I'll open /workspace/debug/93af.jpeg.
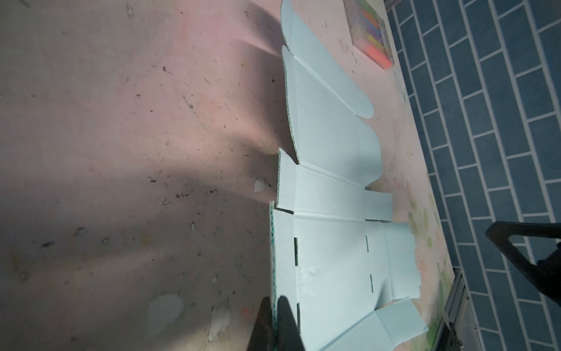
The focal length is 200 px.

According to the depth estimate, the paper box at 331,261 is 7.3 inches from the camera.
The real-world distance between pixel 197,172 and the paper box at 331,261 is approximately 5.5 inches.
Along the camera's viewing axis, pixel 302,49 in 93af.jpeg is 8.1 inches out.
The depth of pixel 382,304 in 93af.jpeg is 9.7 inches.
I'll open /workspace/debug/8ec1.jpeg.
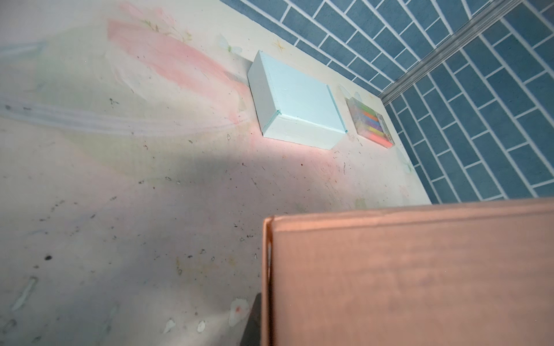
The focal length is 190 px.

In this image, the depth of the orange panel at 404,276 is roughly 2.0 inches.
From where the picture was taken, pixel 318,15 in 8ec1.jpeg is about 17.5 inches away.
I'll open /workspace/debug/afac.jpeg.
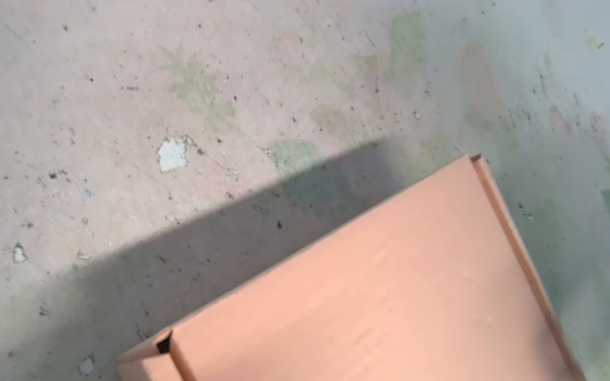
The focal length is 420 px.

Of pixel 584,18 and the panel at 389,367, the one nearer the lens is the panel at 389,367.
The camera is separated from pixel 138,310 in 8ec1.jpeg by 5.4 inches.
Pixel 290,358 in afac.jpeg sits 4.0 inches from the camera.
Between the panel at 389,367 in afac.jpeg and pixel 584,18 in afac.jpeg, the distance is 17.2 inches.
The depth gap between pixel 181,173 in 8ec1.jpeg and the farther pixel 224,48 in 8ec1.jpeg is 4.5 inches.
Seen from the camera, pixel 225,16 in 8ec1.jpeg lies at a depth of 13.5 inches.
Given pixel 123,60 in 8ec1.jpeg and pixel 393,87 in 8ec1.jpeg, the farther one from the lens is pixel 393,87 in 8ec1.jpeg.
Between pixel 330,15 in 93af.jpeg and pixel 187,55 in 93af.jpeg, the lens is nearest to pixel 187,55 in 93af.jpeg.
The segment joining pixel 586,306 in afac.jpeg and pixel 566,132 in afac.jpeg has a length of 4.9 inches.
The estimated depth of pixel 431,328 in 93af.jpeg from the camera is 14.0 inches.
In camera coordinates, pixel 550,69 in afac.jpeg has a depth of 14.9 inches.
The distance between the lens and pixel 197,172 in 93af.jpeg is 5.4 inches.
